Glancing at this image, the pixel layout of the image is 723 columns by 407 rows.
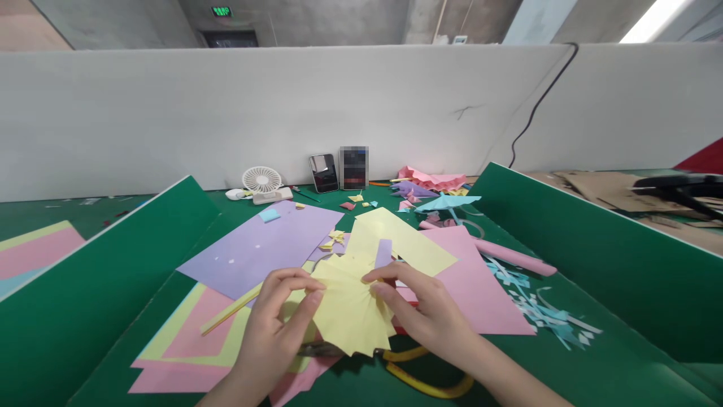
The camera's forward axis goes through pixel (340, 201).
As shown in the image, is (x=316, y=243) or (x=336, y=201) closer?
(x=316, y=243)

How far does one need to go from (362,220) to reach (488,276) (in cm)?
24.9

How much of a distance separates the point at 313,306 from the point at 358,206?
1.123 ft

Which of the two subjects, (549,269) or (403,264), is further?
(549,269)

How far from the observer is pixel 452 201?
37.5cm

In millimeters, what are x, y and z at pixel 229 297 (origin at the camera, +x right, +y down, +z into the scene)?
(-176, 202, 282)

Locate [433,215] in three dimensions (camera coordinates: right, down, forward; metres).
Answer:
(0.235, 0.047, 0.443)

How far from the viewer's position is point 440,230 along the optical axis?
0.374m

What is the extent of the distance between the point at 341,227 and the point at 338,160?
260mm

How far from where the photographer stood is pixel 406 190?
52.3 cm

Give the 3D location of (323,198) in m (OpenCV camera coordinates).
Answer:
(-0.048, -0.013, 0.524)

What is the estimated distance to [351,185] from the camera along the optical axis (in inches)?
23.30

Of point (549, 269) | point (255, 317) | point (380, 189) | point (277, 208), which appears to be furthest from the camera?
point (380, 189)

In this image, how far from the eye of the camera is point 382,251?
0.341m

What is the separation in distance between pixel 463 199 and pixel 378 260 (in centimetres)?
24.5

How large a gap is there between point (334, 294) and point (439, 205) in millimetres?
321

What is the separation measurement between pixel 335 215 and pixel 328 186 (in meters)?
0.236

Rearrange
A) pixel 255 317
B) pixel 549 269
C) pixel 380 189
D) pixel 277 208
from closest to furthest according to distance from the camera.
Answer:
pixel 255 317 < pixel 549 269 < pixel 277 208 < pixel 380 189

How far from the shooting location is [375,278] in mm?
178

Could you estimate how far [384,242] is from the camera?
0.358 meters

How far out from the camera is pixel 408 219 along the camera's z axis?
1.431 feet

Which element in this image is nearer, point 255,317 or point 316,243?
point 255,317

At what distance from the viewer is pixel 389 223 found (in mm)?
399
